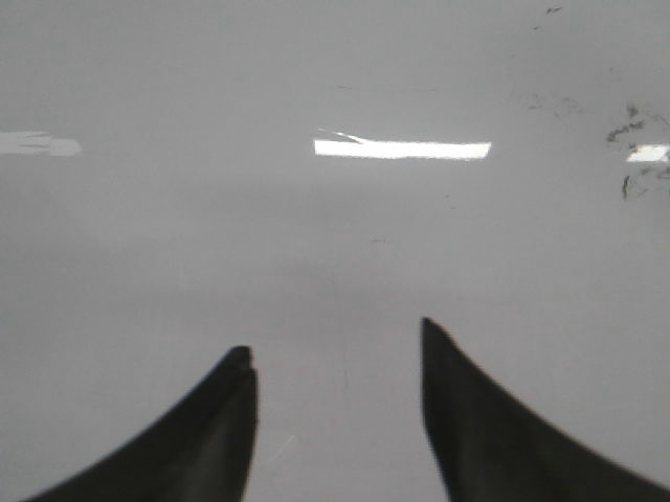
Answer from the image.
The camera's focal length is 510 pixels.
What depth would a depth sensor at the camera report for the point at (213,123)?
13.4 inches
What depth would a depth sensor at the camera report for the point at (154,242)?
13.9 inches
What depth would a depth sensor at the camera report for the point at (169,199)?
13.8 inches
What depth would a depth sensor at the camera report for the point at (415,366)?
13.9 inches
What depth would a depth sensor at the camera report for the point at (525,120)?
13.0 inches
